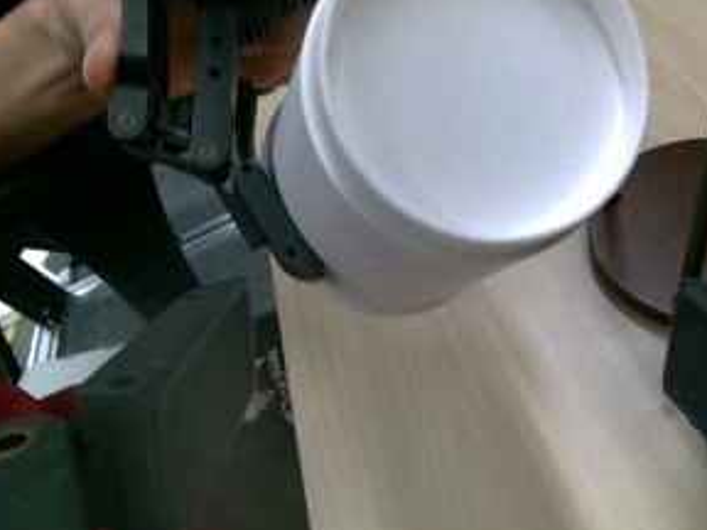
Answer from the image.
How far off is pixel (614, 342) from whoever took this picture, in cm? About 21.4 cm.
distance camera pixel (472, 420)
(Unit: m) Approximately 0.218 m.
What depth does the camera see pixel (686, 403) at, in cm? Roughly 8.5 cm.
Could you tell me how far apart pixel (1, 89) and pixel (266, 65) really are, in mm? roughly 208 mm
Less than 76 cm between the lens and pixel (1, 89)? yes
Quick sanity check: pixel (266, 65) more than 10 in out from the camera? no
